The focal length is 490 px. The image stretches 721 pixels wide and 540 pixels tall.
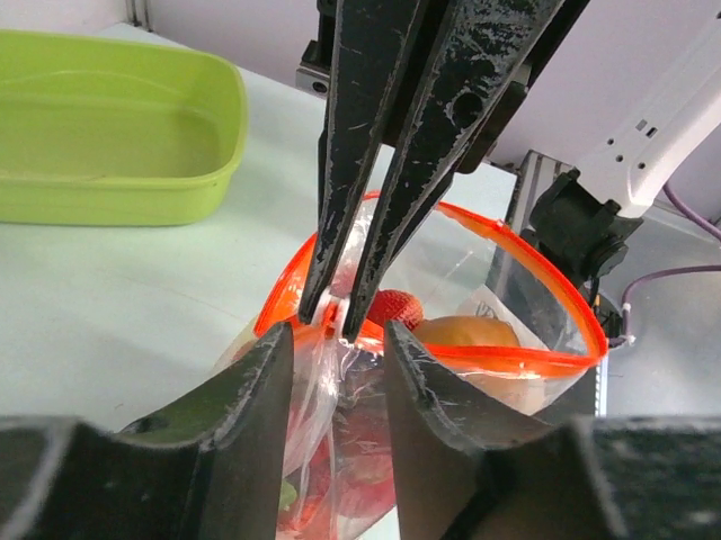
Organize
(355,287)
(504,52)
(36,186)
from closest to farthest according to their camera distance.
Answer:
(504,52)
(355,287)
(36,186)

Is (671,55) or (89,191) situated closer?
(89,191)

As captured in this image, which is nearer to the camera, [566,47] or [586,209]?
[586,209]

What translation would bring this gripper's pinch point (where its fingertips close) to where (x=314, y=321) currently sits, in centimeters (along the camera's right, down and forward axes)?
(-0.7, -0.3, 0.4)

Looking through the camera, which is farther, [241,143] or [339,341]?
[241,143]

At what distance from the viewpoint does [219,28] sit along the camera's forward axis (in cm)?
82.4

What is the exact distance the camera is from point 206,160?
1.956ft

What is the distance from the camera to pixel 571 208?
45.1 centimetres

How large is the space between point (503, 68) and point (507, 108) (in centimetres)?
3.9

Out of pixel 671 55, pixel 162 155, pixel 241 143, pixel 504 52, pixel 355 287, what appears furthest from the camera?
pixel 671 55

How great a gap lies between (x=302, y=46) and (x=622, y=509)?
85.8 cm

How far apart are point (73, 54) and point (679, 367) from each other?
0.795 m

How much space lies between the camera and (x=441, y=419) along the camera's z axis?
0.252 feet

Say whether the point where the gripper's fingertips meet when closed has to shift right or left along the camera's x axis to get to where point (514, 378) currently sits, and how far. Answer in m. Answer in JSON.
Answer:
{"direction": "right", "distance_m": 0.065}

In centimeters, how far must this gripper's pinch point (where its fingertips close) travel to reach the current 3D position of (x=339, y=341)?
0.5

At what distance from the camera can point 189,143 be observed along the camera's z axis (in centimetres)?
61.2

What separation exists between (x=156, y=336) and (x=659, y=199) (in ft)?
2.337

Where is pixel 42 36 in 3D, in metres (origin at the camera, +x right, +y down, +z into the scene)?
(-0.386, -0.283, 0.568)

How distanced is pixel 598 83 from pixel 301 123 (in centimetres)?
41.8

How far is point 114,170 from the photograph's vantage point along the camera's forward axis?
1.805 feet

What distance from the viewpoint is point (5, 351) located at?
0.380 metres

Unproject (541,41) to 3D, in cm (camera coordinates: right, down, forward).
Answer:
(5.4, -6.8, 14.6)

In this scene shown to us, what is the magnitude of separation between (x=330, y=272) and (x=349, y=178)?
30 millimetres

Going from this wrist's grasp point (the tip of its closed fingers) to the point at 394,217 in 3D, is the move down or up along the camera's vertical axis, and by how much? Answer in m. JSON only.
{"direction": "up", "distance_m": 0.034}

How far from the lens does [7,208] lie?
1.450ft

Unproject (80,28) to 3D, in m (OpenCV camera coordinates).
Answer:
(-0.452, -0.390, 0.759)

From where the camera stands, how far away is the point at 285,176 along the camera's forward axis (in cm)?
60.8
